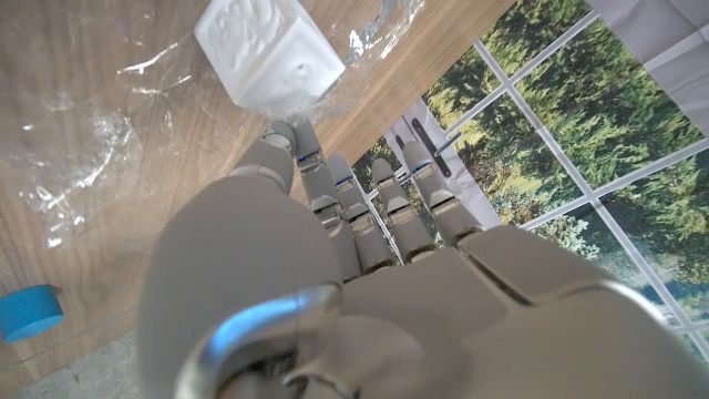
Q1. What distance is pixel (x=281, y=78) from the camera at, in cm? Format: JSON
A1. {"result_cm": 11.9}

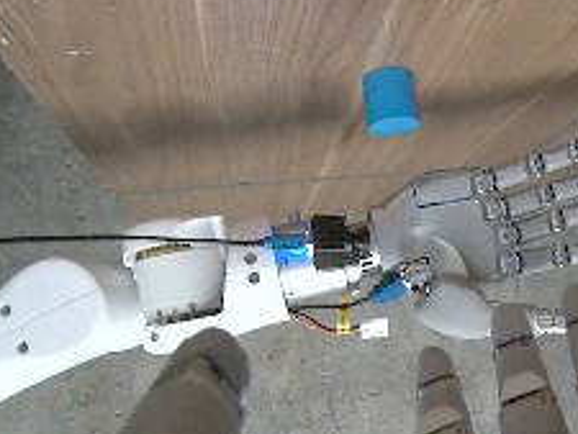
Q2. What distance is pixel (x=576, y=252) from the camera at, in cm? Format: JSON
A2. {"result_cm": 41.7}

